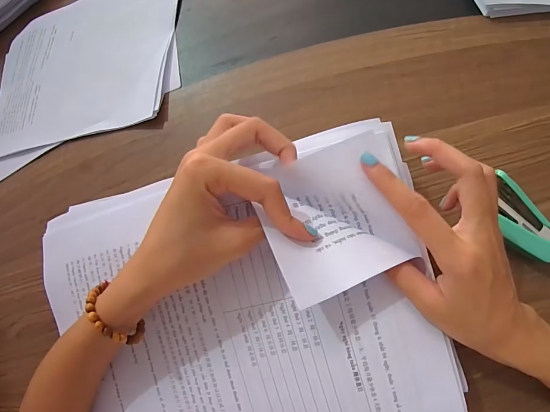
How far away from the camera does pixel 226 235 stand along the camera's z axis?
0.20m

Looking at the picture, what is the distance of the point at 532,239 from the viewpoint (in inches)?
9.18

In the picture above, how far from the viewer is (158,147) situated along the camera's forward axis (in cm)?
33.2

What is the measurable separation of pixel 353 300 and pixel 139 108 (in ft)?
0.86

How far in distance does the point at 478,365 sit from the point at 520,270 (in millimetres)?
87

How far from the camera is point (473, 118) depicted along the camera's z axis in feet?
0.91

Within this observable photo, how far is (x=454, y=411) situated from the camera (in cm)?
19.2

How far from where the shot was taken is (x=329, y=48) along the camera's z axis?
0.31 meters

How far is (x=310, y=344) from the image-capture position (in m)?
0.22

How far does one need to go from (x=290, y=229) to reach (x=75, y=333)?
0.520 feet

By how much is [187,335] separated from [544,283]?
283 millimetres

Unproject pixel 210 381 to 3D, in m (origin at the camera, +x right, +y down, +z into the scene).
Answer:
(-0.048, 0.119, 0.231)

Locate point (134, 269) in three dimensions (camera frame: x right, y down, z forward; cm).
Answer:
(-8.3, 3.6, 20.2)

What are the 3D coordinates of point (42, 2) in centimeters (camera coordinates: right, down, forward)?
(-38.5, -30.8, 42.7)

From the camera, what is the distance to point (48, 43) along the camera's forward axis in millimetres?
396

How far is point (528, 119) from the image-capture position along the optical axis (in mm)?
266
